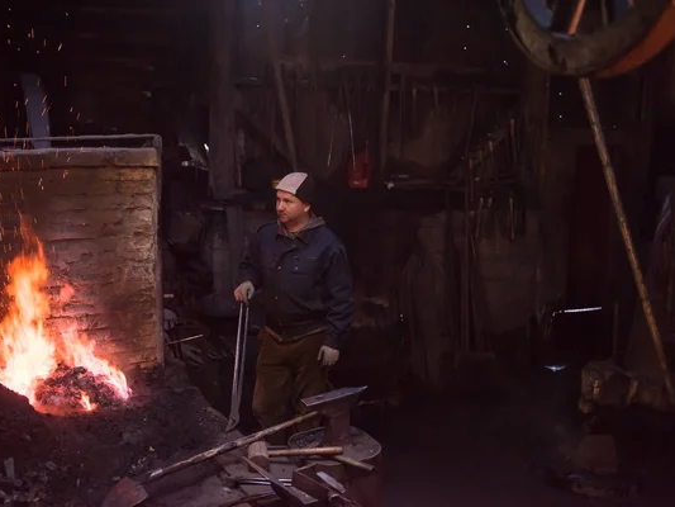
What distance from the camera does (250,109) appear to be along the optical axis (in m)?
8.71

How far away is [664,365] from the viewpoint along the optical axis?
5.98 m

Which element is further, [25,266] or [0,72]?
[0,72]

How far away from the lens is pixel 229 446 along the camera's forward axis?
420cm

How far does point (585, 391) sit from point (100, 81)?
6549mm

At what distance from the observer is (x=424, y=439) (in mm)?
8116

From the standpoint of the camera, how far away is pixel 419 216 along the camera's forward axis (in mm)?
9492

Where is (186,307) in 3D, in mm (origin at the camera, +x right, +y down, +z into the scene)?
(-1881, 672, 8629)

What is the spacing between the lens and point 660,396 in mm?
6210

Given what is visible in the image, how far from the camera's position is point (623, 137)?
362 inches

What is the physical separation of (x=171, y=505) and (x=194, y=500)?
5.3 inches

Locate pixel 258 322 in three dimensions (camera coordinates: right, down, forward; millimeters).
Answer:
(-1000, 879, 8806)

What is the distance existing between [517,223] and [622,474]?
3.71 metres

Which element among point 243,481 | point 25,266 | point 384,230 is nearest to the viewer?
point 243,481

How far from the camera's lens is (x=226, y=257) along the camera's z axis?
28.6 feet

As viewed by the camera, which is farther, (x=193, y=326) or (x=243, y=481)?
(x=193, y=326)

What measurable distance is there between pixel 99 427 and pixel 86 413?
235 millimetres

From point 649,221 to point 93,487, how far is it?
296 inches

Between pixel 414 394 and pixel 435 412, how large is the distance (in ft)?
1.77

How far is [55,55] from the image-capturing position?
26.8 ft

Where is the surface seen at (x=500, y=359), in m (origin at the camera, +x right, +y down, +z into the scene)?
(2.29, 1.49, 9.74)

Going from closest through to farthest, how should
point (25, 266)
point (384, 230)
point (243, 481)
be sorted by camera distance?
point (243, 481)
point (25, 266)
point (384, 230)

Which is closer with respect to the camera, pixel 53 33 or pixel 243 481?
pixel 243 481
